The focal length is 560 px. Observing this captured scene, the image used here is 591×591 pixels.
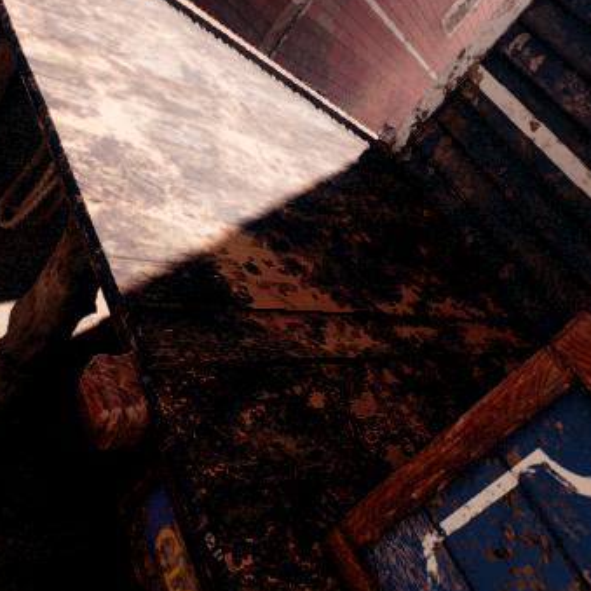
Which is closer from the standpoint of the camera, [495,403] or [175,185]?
[495,403]

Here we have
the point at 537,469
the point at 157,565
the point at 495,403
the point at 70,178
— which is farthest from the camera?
the point at 70,178

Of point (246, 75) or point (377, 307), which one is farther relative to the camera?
point (246, 75)

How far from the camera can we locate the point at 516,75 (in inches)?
142

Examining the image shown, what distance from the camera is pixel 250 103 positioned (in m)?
3.55

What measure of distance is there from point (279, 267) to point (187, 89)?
1399 mm

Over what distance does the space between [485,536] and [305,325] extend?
1.15 m

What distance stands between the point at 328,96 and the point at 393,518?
11444 mm

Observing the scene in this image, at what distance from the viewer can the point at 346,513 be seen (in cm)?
140

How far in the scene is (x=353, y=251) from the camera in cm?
274

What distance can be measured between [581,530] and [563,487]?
0.30ft

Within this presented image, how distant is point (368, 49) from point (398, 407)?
10794mm

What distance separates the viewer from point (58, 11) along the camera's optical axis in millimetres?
3179

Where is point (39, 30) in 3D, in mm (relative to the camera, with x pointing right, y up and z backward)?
(-1092, 1146, -2921)

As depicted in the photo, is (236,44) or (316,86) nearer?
(236,44)

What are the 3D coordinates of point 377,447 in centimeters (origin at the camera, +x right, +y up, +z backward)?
(28, -51, -180)

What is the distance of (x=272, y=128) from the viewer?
3.45 metres

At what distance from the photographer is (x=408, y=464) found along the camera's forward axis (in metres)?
1.29

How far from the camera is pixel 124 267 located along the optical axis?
1.92m

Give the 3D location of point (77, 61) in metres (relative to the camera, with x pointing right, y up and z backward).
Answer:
(-0.93, 1.01, -2.87)

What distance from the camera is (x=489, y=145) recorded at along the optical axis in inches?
143

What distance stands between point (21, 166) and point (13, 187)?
6.53 m

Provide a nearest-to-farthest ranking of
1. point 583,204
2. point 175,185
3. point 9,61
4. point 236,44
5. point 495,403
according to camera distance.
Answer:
1. point 495,403
2. point 175,185
3. point 583,204
4. point 236,44
5. point 9,61
